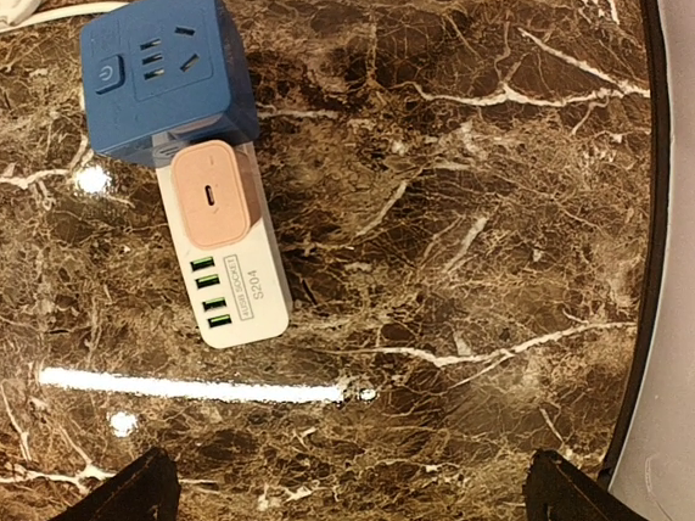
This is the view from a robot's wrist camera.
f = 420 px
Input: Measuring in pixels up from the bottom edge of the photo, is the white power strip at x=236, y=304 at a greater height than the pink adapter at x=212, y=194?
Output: No.
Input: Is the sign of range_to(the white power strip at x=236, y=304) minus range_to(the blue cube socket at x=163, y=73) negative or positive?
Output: Positive.
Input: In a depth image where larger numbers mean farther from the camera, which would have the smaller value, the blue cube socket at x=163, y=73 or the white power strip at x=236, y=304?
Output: The blue cube socket.
